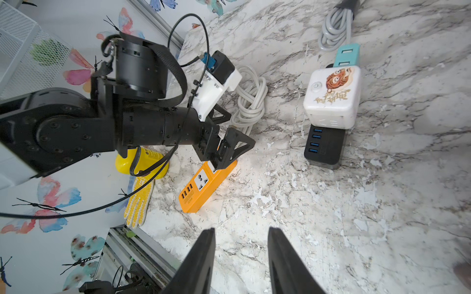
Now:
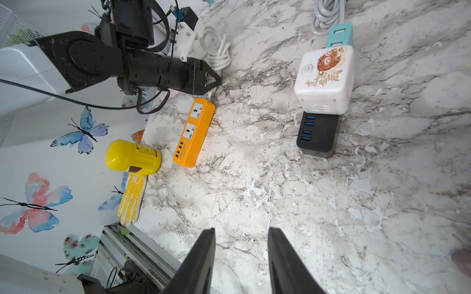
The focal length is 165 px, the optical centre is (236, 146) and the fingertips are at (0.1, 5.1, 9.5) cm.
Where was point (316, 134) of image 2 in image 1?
[323, 147]
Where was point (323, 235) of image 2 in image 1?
[329, 244]
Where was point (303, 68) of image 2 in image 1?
[312, 85]
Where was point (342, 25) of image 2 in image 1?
[350, 46]
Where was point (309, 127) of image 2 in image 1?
[316, 139]
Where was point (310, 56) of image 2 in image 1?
[319, 74]
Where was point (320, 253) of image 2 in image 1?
[325, 262]
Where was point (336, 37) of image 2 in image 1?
[344, 57]
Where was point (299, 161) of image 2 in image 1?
[306, 172]
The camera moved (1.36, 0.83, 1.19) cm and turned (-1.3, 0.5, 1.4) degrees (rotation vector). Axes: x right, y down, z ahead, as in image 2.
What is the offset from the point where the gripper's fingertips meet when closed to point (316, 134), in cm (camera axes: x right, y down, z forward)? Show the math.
In image 1: (323, 147)
Lens distortion: small
Corrected for the turn = (323, 147) rotated by (1.3, -0.5, -1.4) degrees = (321, 141)
Disparity in y = 141 - 134 = 7 px, too small to triangulate
Depth by eye ≈ 23.7 cm
Right of the camera ≈ 11.4 cm
Down from the camera ≈ -1.5 cm
Offset = (right, down, depth) - fingertips = (11.4, -1.5, 23.7) - (0.1, 5.1, 9.5) = (11.3, -6.6, 14.2) cm
Would the fingertips close on that exact spot? no
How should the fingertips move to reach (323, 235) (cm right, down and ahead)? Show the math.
In image 1: (329, 244)
Lens distortion: small
Corrected for the turn = (329, 244) rotated by (1.3, -0.5, -1.4) degrees = (328, 236)
Disparity in x = 328 - 323 = 5 px, too small to triangulate
Depth by eye ≈ 22.9 cm
Right of the camera ≈ 12.1 cm
Down from the camera ≈ 11.6 cm
Offset = (right, down, depth) - fingertips = (12.1, 11.6, 22.9) - (0.1, 5.1, 9.5) = (12.0, 6.5, 13.4) cm
Would the fingertips close on that exact spot? no
